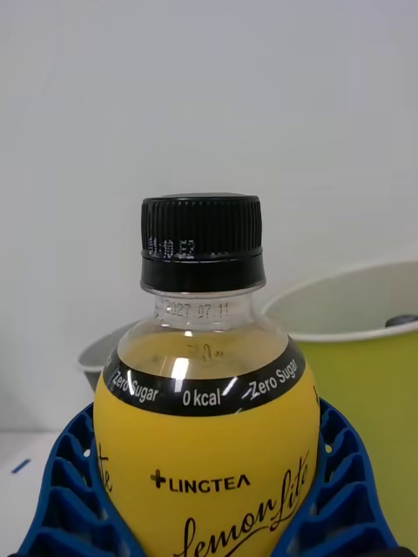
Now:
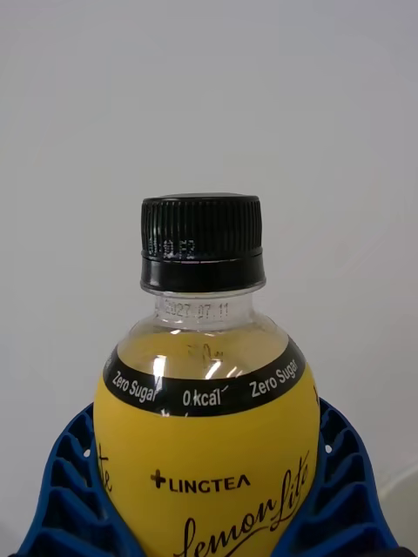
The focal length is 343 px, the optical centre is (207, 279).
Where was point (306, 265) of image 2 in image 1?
[311, 94]
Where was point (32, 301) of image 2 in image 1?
[47, 78]
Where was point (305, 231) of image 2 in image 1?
[321, 62]
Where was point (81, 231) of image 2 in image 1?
[115, 12]
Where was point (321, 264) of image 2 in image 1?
[324, 95]
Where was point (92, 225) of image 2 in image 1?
[129, 9]
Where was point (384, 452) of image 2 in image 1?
[316, 263]
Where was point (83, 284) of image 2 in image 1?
[104, 70]
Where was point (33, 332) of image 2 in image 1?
[41, 112]
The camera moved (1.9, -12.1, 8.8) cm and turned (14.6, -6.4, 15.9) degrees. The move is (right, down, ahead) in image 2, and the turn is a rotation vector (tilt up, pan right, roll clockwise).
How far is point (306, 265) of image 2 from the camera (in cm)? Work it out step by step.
In image 1: (311, 94)
Lens distortion: small
Corrected for the turn = (311, 94) rotated by (-14.6, 6.4, -15.9) degrees = (301, 166)
Shift in y = 166 - 265 = -99 px
Pixels from centre = 166 - 279 = -113 px
Depth = (focal length · move down - pixels from centre · move ahead) / shift = (343 · (-12.1) - (-113) · 8.8) / (-99) = (-4150.3 - (-994.4)) / (-99) = -3155.9 / (-99) = 31.9 cm
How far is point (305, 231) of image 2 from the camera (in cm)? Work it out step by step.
In image 1: (321, 62)
Lens distortion: small
Corrected for the turn = (321, 62) rotated by (-14.6, 6.4, -15.9) degrees = (300, 139)
Shift in y = 139 - 231 = -92 px
Pixels from centre = 139 - 279 = -140 px
Depth = (focal length · move down - pixels from centre · move ahead) / shift = (343 · (-12.1) - (-140) · 8.8) / (-92) = (-4150.3 - (-1232)) / (-92) = -2918.3 / (-92) = 31.7 cm
